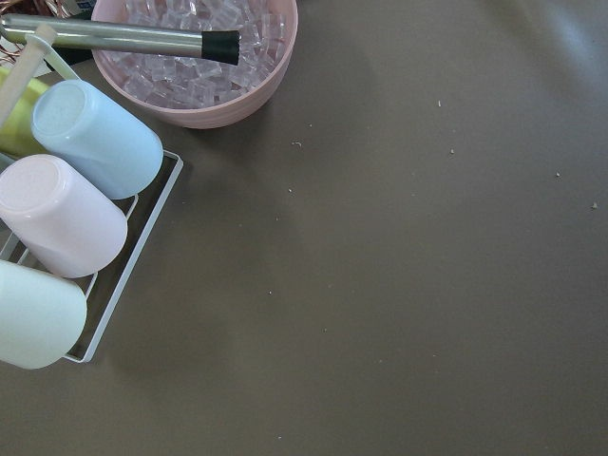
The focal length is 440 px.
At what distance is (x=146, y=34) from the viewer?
15.96 inches

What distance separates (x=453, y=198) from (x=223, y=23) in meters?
0.303

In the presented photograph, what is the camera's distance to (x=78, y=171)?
342mm

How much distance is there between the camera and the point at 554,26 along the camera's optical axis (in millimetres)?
519

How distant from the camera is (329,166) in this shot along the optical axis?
1.563 feet

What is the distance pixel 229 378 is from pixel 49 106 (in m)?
0.276

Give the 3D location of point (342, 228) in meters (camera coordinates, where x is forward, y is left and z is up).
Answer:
(0.458, -0.039, 0.002)

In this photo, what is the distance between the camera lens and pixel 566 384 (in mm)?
414

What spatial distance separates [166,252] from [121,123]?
0.153 m

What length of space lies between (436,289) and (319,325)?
0.122 meters

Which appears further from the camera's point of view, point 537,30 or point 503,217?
point 537,30

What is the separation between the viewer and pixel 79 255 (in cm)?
34.0

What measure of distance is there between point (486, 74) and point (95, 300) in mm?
488

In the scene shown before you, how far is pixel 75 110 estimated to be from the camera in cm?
31.9

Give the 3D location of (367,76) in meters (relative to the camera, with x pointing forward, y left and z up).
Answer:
(0.505, -0.072, 0.176)

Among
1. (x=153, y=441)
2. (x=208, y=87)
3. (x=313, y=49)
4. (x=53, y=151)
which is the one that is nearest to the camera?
(x=53, y=151)

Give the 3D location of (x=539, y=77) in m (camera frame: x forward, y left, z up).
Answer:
(0.501, -0.267, 0.174)

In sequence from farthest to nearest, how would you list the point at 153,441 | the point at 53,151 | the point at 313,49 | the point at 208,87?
the point at 313,49
the point at 208,87
the point at 153,441
the point at 53,151

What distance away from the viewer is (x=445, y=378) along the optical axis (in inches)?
16.42

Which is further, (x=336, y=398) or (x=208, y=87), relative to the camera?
(x=208, y=87)

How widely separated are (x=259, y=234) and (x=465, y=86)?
0.285 metres

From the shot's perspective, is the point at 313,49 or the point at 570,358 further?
the point at 313,49

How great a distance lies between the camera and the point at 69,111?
32.0cm
